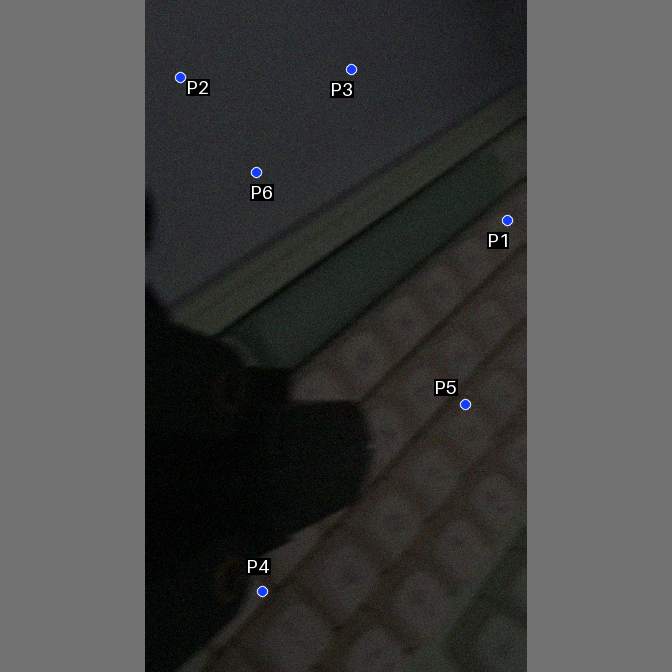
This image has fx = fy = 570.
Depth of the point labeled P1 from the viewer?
about 20.0 cm

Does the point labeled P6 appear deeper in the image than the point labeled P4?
yes

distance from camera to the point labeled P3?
about 22.2 cm

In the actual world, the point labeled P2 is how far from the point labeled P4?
about 15.1 cm

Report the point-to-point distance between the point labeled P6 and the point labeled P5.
about 9.8 cm

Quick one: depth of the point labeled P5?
about 17.1 cm

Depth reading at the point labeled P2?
about 18.5 cm

